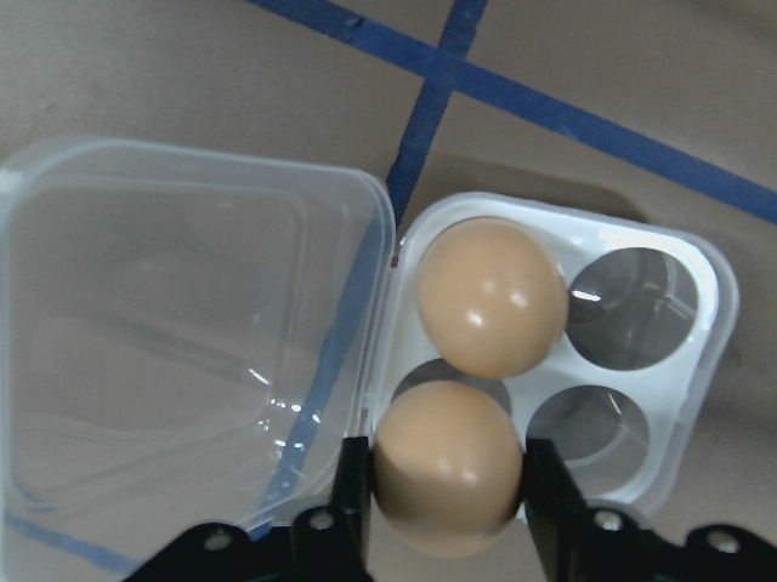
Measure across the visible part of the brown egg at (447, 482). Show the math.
True size ~ 4.4 cm
Opposite edges: (447, 381), (447, 557)
Size in pixels = 557 - 381 = 176 px
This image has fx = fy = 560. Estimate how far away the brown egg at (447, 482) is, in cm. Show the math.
Depth = focal length * true size / size in pixels = 560 * 4.4 / 176 = 14.0 cm
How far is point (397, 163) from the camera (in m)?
0.192
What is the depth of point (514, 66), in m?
0.183
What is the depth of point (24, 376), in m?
0.194
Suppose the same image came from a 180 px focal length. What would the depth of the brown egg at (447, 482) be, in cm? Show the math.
Depth = focal length * true size / size in pixels = 180 * 4.4 / 176 = 4.5 cm
